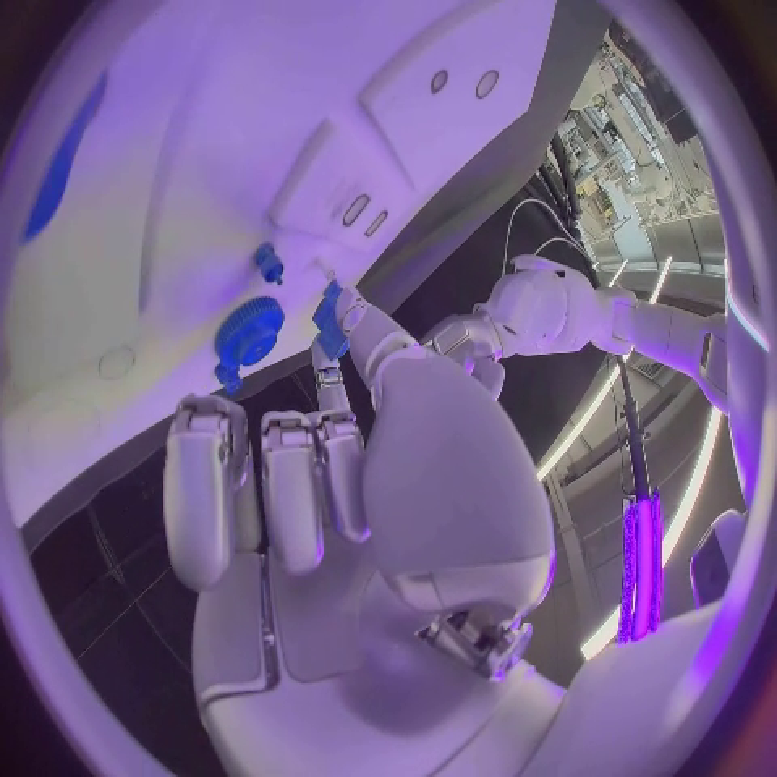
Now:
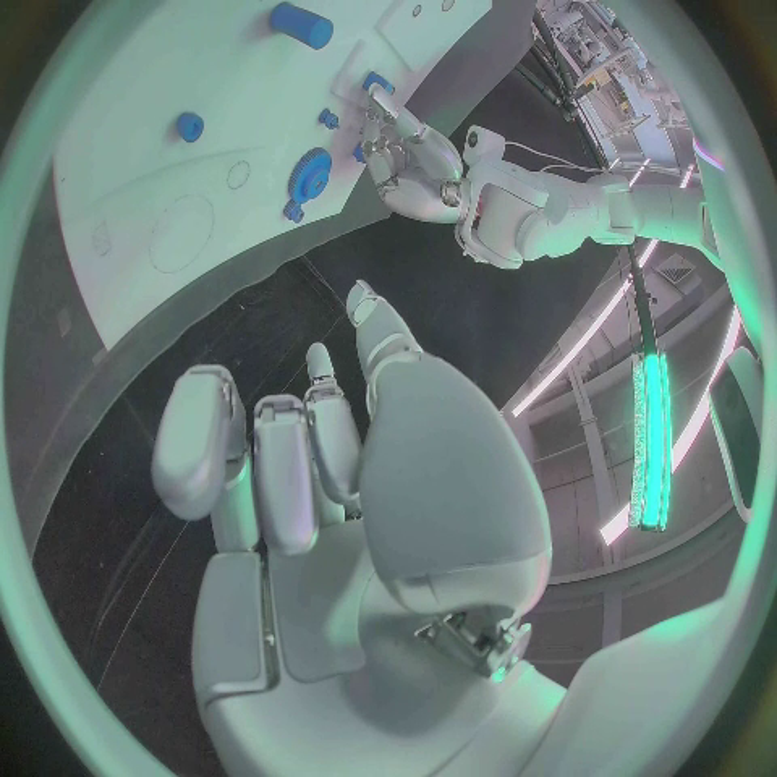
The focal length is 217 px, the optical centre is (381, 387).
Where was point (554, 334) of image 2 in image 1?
[536, 454]
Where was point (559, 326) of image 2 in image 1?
[541, 446]
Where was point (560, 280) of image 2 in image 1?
[545, 401]
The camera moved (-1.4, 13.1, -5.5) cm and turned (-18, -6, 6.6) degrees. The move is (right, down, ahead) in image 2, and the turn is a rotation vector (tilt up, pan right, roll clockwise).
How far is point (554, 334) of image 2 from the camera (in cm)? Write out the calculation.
Same point in image 1: (536, 454)
Lens distortion: too large to triangulate
Depth ≈ 101.4 cm
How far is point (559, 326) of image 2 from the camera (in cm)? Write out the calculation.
Same point in image 1: (541, 446)
Lens distortion: too large to triangulate
Depth ≈ 99.5 cm
